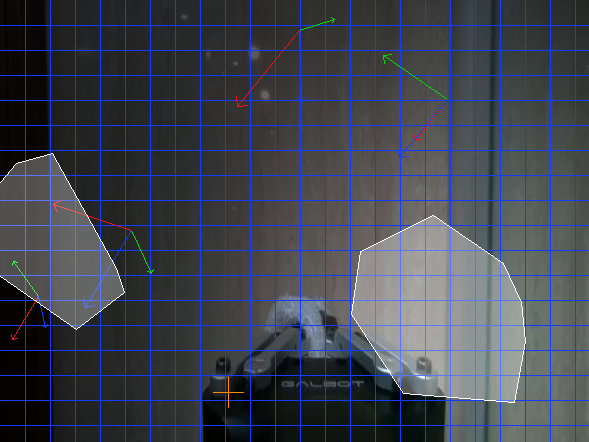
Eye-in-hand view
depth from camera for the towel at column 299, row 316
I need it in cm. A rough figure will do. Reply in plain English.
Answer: Close to 18 centimeters.
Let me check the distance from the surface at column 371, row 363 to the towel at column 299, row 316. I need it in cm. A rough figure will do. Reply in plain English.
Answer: roughly 5 centimeters
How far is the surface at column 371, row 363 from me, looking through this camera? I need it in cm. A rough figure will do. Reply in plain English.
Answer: The camera is 14 centimeters from the surface at column 371, row 363.
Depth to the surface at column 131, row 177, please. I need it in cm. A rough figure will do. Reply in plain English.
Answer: The camera is 38 centimeters from the surface at column 131, row 177.
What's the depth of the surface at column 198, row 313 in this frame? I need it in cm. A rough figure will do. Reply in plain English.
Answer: It's about 38 centimeters away.
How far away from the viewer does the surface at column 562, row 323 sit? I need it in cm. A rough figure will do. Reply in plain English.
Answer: About 35 centimeters.
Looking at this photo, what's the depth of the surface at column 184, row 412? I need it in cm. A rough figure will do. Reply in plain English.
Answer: Close to 38 centimeters.
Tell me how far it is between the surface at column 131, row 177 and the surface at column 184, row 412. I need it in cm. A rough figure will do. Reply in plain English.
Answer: Best guess: 23 centimeters.
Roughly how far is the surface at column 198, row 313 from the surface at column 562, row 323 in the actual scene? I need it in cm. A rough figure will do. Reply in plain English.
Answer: Approximately 43 centimeters.
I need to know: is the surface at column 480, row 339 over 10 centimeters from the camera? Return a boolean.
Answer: True
